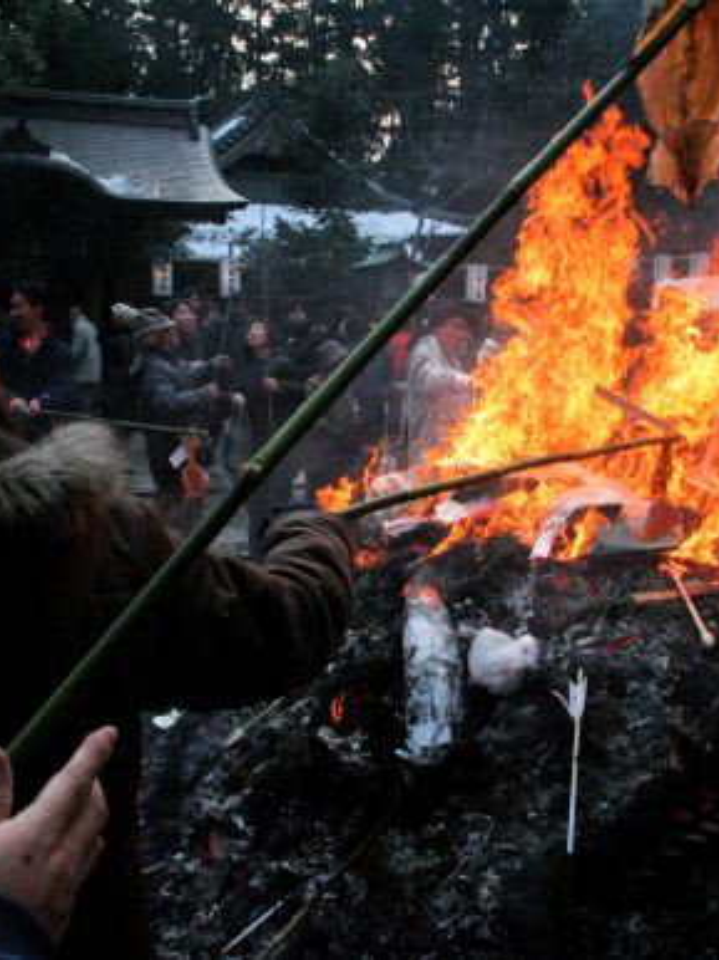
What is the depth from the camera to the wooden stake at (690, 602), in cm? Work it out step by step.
Opposite edges: (669, 564), (711, 647)
True span parallel to the image plane ≈ 46.7 cm
Span in the image = √((711 − 669)² + (647 − 564)²) = 93 px
Focal length ≈ 950 px
Depth = focal length × true span ÷ span in the image = 950 × 46.7 ÷ 93 = 477.0 cm
